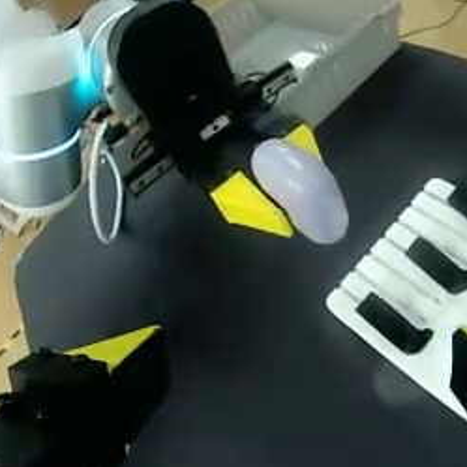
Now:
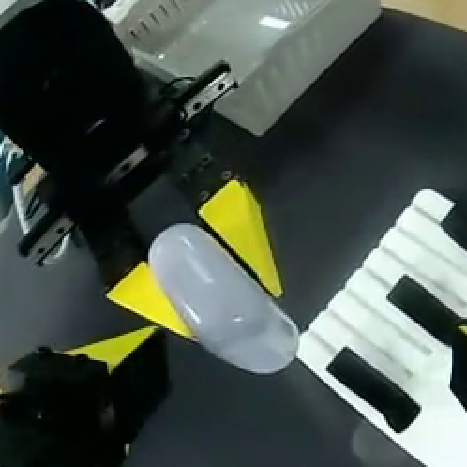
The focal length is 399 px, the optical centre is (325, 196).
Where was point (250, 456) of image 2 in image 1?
[281, 401]
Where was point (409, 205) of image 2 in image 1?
[422, 190]
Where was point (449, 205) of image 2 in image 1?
[453, 188]
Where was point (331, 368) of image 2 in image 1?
[358, 310]
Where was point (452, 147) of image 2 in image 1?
[458, 148]
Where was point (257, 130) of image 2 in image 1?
hidden
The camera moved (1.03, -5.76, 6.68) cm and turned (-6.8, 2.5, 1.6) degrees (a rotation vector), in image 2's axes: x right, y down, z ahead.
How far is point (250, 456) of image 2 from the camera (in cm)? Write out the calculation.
Match in image 1: (281, 401)
Lens distortion: too large to triangulate
Depth by eye: about 24.2 cm
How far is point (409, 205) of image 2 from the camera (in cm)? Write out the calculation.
Match in image 1: (422, 190)
Lens distortion: small
Corrected for the turn = (422, 190) rotated by (6.8, -2.5, -1.6) degrees = (404, 140)
Parallax in y = 140 - 205 = -65 px
Pixels from centre = 140 - 196 = -56 px
Depth = (focal length * move down - pixels from centre * move ahead) / parallax = (399 * (-5.76) - (-56) * 6.68) / (-65) = (-2298.24 - (-374.08)) / (-65) = -1924.16 / (-65) = 29.6 cm
